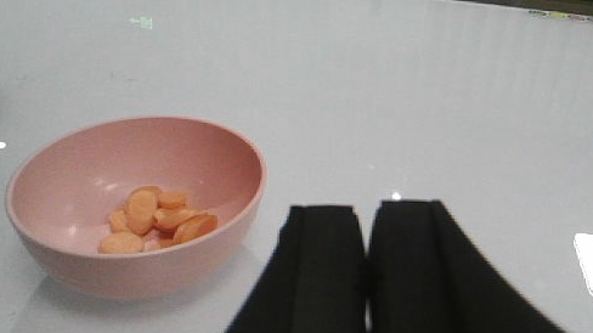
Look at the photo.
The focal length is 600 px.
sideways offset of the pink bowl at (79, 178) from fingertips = 168 mm to the left
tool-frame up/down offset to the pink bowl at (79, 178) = 108 mm down
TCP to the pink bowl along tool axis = 218 mm
